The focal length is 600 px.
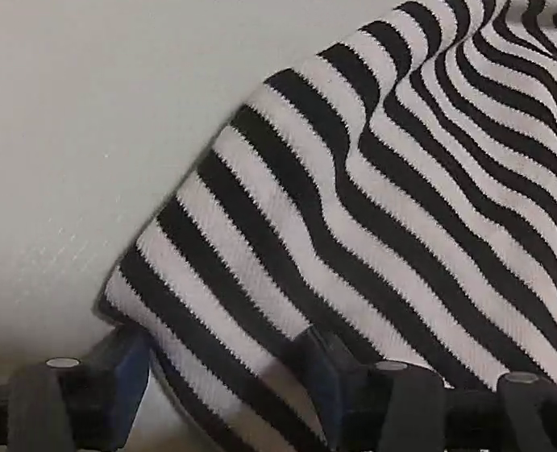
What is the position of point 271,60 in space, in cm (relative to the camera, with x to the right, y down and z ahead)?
(-0.2, -5.8, 20.5)

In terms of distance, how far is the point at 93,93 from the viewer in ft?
0.59

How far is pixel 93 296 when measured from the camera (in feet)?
0.56

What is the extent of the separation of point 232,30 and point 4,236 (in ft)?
0.34

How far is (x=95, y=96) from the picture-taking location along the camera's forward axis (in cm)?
17.9

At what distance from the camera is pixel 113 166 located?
17.8 centimetres

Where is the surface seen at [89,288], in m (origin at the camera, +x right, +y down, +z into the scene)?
(-0.056, 0.019, 0.171)

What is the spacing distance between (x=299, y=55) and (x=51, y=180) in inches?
3.86

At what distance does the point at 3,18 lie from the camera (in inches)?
6.68

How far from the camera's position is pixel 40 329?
163mm

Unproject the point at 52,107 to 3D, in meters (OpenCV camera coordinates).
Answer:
(-0.070, -0.036, 0.173)

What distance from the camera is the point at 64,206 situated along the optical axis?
0.17 m

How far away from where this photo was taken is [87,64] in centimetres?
17.9

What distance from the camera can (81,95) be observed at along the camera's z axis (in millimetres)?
177
